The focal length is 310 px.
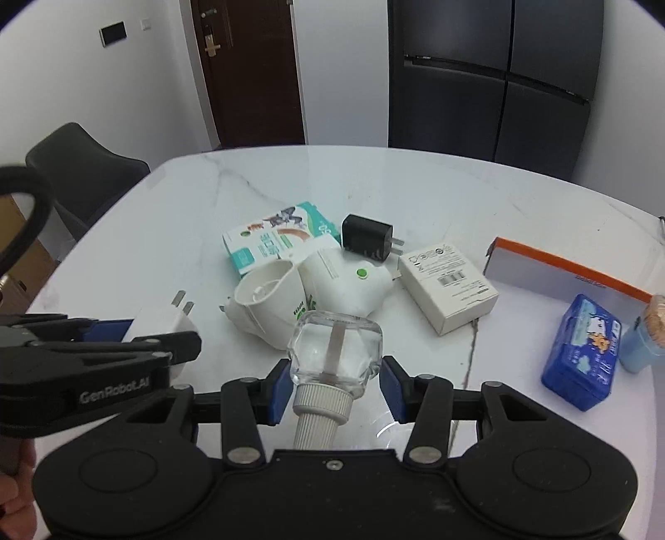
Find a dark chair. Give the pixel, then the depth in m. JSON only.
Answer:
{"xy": [87, 166], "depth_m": 0.853}

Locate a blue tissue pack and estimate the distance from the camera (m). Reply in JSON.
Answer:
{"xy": [582, 353], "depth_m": 0.170}

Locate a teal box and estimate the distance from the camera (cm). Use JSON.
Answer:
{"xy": [266, 245], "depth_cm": 26.9}

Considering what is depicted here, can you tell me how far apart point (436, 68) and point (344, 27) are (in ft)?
1.159

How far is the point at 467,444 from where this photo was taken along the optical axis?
17.2 centimetres

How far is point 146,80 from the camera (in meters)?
1.293

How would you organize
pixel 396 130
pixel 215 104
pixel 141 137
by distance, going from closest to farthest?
pixel 396 130 < pixel 141 137 < pixel 215 104

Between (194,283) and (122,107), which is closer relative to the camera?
(194,283)

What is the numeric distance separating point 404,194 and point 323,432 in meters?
0.326

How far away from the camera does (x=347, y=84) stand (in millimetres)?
950

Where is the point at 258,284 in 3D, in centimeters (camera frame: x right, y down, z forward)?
(-5.5, -0.5, 22.0)

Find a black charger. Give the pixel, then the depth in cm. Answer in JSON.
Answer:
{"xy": [368, 236], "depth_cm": 27.4}

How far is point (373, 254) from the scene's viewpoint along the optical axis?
28.5cm

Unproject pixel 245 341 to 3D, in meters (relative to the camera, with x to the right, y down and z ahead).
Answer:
(-0.072, 0.039, 0.239)

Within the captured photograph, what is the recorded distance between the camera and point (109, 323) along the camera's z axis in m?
0.151

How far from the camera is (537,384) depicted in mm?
193

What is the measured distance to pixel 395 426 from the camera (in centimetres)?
18.8

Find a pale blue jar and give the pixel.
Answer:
(642,340)

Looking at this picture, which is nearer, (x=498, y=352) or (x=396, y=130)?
(x=498, y=352)

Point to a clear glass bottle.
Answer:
(336, 353)

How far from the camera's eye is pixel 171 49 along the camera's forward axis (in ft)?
4.491

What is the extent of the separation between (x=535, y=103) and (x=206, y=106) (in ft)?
6.810

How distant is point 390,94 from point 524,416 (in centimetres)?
118.4
